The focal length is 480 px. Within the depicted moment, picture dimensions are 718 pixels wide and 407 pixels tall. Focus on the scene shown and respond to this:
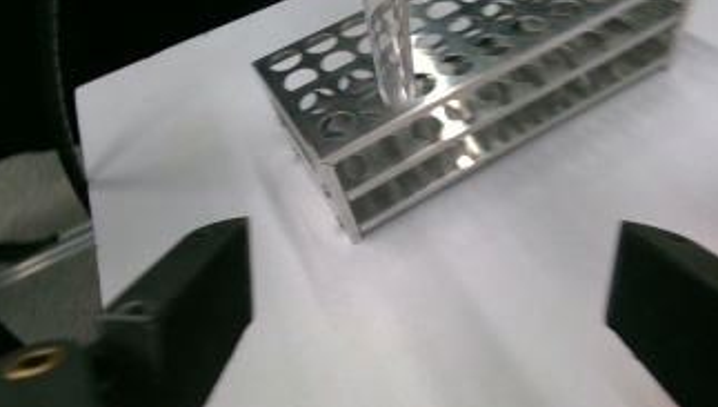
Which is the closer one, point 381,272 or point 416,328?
point 416,328

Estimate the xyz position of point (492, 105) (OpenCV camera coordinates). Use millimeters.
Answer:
(75, -55, 267)

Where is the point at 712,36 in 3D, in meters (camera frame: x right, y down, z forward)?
(0.245, -0.116, 0.322)

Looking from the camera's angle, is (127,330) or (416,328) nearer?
(127,330)

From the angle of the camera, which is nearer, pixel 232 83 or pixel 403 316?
pixel 403 316

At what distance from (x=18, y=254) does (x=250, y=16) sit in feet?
3.82

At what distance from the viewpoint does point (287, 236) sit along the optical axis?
299 millimetres

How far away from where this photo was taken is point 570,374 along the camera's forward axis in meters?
0.21

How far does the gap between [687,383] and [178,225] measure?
0.30m

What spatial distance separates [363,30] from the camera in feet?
0.93

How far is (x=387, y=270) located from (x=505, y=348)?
7.5 cm

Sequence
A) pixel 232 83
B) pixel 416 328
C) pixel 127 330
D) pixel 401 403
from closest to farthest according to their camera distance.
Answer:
pixel 127 330 → pixel 401 403 → pixel 416 328 → pixel 232 83

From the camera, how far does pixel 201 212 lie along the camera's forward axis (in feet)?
1.07

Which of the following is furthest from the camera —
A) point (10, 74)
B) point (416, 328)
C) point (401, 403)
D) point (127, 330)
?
point (10, 74)

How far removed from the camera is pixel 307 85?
26.3 centimetres

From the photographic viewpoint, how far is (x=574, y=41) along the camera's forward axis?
27.5cm

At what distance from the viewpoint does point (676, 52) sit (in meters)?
0.32

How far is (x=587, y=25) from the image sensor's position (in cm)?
25.1

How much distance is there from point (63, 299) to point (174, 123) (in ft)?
3.38

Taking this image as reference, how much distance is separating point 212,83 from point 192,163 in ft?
0.30

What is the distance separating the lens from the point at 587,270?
24.0 centimetres

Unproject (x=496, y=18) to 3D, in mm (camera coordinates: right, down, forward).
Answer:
(76, -102, 265)

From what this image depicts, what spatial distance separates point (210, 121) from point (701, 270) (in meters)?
0.36
